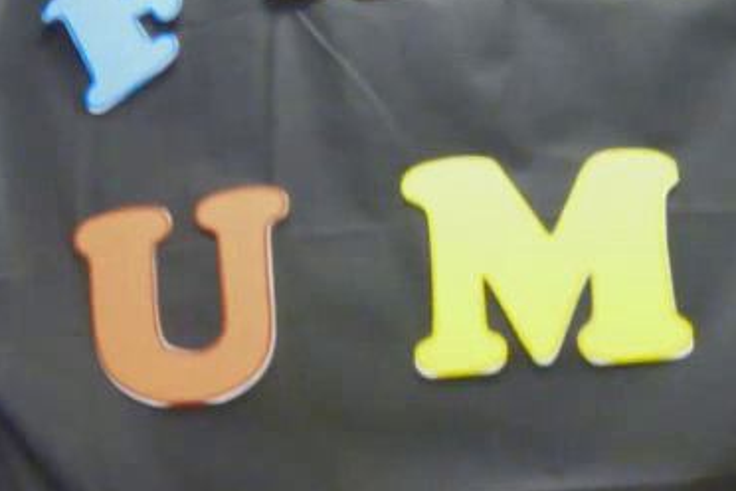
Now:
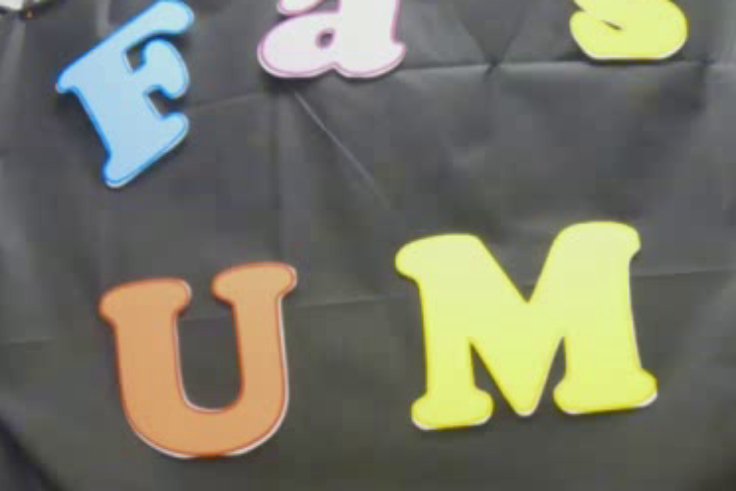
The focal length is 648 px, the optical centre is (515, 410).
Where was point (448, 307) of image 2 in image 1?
[459, 238]
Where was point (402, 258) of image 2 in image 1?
[409, 182]
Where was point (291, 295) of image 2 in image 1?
[283, 224]
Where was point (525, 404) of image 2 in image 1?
[544, 351]
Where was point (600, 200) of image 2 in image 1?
[635, 127]
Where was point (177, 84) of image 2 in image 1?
[169, 6]
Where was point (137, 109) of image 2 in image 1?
[126, 34]
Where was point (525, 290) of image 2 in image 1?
[547, 220]
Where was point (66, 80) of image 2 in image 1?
[53, 8]
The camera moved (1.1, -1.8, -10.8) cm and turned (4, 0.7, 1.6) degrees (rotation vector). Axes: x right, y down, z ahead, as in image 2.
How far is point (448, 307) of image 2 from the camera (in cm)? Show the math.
Same point in image 1: (459, 238)
Lens distortion: too large to triangulate
Estimated depth ≈ 88.5 cm
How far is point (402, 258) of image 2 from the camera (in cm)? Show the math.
Same point in image 1: (409, 182)
Lens distortion: too large to triangulate
Estimated depth ≈ 87.7 cm
